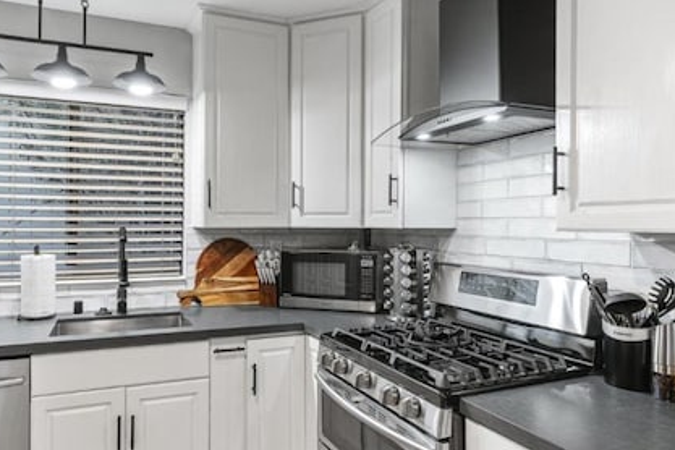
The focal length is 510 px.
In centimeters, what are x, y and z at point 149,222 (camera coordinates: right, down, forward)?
(-106, -1, 277)

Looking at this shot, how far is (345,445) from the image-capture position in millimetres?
1838

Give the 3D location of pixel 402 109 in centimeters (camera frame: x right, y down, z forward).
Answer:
(29, -54, 238)

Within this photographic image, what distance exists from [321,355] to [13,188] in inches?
70.2

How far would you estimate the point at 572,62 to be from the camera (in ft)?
4.89

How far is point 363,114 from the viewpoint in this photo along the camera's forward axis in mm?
2632

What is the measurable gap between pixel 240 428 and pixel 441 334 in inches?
38.8

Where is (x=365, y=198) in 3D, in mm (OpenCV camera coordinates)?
(133, -138, 2638)

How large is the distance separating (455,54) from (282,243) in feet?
4.94

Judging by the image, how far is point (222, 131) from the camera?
2597 mm

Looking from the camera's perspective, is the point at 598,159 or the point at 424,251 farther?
the point at 424,251

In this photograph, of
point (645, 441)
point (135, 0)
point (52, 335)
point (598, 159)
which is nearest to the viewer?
point (645, 441)

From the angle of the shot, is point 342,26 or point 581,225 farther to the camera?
point 342,26

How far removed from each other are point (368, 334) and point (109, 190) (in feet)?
5.39

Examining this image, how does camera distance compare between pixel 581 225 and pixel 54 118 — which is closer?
pixel 581 225

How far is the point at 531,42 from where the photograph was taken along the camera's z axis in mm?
1791

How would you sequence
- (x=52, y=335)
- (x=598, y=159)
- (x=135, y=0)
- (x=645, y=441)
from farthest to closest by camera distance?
(x=135, y=0) > (x=52, y=335) > (x=598, y=159) > (x=645, y=441)

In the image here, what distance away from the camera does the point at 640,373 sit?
1.49m

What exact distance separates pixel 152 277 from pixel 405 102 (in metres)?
1.63

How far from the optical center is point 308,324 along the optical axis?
2.29 meters

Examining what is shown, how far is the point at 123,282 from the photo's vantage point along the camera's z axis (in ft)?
8.14

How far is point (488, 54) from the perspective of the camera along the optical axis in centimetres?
179

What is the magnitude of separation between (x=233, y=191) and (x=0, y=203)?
46.3 inches
